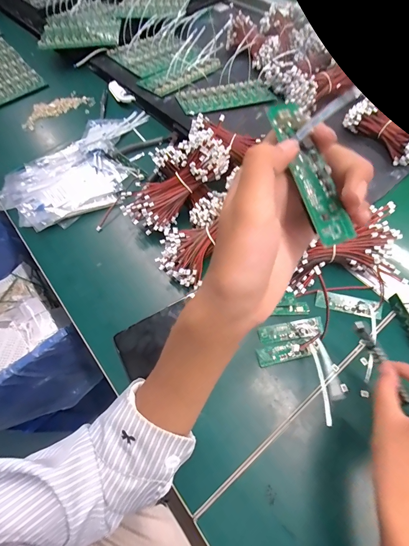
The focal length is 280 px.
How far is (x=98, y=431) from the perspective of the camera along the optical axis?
0.808 ft

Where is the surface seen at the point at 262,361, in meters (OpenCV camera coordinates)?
(0.072, 0.109, 0.351)

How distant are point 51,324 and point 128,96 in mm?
565

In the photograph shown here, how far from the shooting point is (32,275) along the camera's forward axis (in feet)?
2.60

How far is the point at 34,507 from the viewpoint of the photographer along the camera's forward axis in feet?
0.68

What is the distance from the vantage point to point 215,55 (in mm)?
656

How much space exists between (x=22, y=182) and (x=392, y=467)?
0.62 m

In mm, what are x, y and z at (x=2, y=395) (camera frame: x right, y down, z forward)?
(-367, 223, 517)

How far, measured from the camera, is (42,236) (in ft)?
1.52

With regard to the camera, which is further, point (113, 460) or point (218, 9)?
point (218, 9)

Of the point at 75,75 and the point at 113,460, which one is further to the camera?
the point at 75,75

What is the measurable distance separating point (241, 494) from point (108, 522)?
0.13 metres

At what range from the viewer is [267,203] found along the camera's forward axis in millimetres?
134

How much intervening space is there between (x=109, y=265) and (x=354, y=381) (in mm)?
373

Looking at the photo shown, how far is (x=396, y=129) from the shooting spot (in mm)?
484

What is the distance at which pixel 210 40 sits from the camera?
626 millimetres

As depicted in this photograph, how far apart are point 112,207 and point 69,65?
0.46 metres

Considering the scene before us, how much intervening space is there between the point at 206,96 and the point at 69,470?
63.6cm

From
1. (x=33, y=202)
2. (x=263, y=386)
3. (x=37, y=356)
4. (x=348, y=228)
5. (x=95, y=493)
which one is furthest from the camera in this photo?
(x=37, y=356)

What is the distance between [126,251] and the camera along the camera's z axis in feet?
1.49

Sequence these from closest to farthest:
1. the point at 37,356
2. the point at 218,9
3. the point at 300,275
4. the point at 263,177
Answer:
1. the point at 263,177
2. the point at 300,275
3. the point at 37,356
4. the point at 218,9

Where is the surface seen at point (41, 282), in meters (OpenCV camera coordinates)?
(-0.448, 0.027, 0.781)

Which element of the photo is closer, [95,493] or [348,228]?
[348,228]
